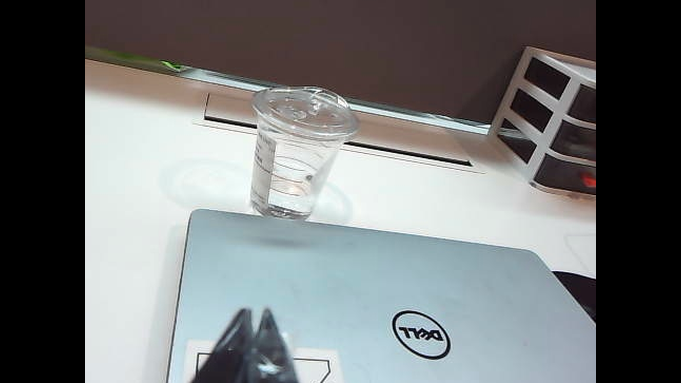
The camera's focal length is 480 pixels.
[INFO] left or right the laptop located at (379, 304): Right.
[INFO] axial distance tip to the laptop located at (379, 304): 7 in.
